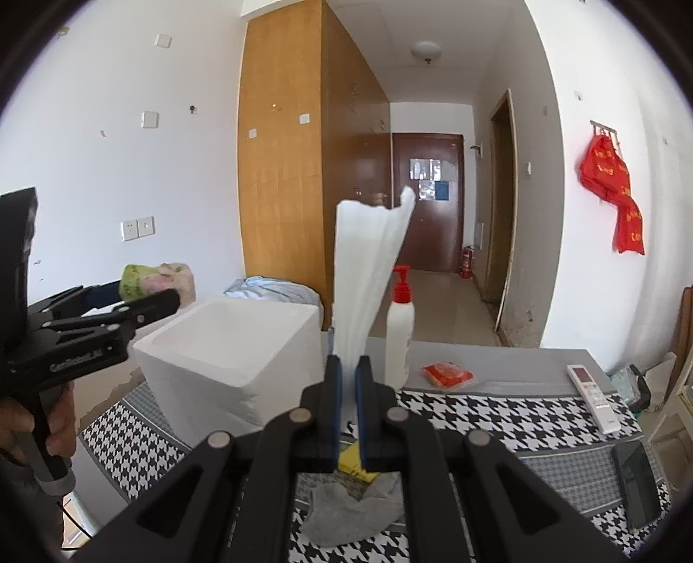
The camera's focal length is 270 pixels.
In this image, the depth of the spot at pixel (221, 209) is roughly 4.5 ft.
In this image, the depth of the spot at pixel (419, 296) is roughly 9.3 ft.
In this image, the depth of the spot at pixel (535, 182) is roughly 4.0 ft.
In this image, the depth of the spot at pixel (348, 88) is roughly 4.9 ft.
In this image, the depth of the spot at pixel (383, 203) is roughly 9.8 ft.
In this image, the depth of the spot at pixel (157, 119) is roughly 2.6 ft.
